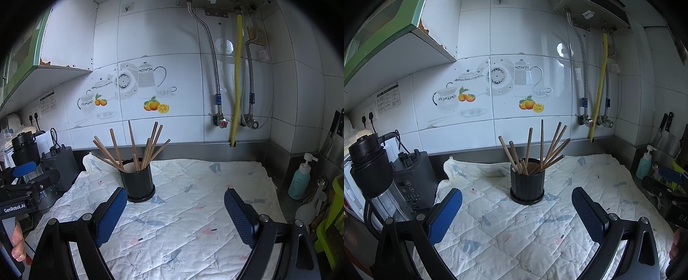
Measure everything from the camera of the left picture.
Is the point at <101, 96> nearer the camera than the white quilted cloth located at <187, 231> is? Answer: No
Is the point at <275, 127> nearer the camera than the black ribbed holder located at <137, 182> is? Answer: No
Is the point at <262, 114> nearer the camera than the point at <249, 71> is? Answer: No
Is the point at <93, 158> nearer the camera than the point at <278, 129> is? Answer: No
